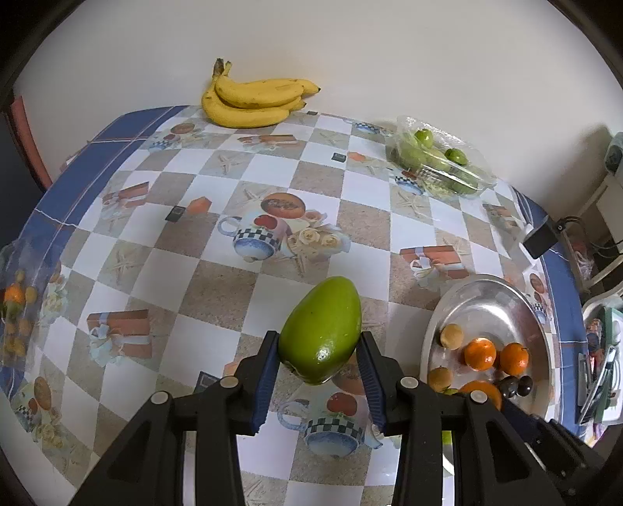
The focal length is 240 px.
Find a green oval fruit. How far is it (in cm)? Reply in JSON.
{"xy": [319, 338], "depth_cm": 10.2}
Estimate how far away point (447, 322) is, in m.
0.227
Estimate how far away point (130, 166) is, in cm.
28.6
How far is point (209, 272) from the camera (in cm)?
22.5
